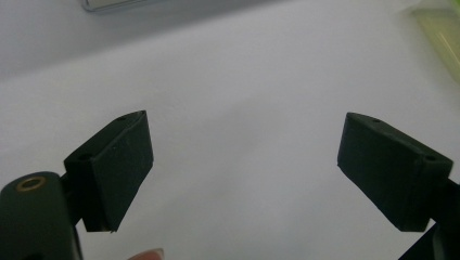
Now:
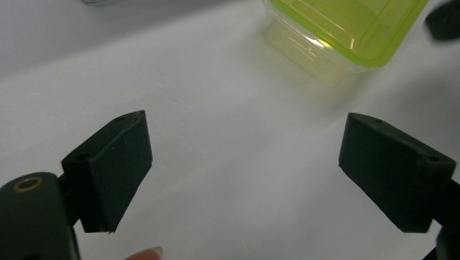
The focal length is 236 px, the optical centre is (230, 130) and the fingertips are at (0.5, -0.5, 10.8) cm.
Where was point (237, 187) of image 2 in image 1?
[232, 188]
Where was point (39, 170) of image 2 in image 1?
[42, 170]
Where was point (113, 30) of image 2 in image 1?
[114, 38]
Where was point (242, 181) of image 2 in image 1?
[238, 182]
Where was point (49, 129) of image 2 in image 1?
[48, 129]
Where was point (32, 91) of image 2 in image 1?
[32, 92]
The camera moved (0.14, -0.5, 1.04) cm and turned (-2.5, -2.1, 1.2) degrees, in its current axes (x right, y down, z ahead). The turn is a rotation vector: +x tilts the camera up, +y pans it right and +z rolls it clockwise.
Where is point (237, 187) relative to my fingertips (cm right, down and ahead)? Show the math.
Match in image 1: (232, 188)
Lens distortion: small
Without the rotation = (232, 188) rotated by (2.5, 2.1, -1.2) degrees = (242, 177)
Shift in y = 177 − 187 = -10 px
Pixels from centre = 177 − 130 = 47 px
Depth = (focal length × move down − pixels from centre × move ahead) ÷ shift = (236 × (-0.5) − 47 × 1.04) ÷ (-10) = (-118 − 48.88) ÷ (-10) = -166.88 ÷ (-10) = 16.7 cm
Right of the camera = (x − centre x) × depth ÷ focal length = (237 − 230) × 16.7 ÷ 236 = 0.5 cm
Down from the camera = (y − centre y) × depth ÷ focal length = (187 − 130) × 16.7 ÷ 236 = 4.0 cm
Offset = (right, down, depth) − fingertips = (0.5, 4.0, 16.7) − (0.5, -0.5, 10.8) = (0.0, 4.5, 5.9) cm
If I closed now, would that point be between the fingertips? no
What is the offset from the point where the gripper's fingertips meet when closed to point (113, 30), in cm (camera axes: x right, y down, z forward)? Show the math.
Match in image 1: (114, 38)
Lens distortion: small
Without the rotation = (114, 38) rotated by (2.5, 2.1, -1.2) degrees = (121, 30)
Shift in x = 121 − 113 = 8 px, too small to triangulate
Depth ≈ 19.7 cm
Right of the camera = (x − centre x) × depth ÷ focal length = (113 − 230) × 19.7 ÷ 236 = -9.8 cm
Down from the camera = (y − centre y) × depth ÷ focal length = (30 − 130) × 19.7 ÷ 236 = -8.3 cm
Offset = (right, down, depth) − fingertips = (-9.8, -8.3, 19.7) − (0.5, -0.5, 10.8) = (-10.3, -7.8, 8.9) cm
If I closed now, would that point be between the fingertips? no
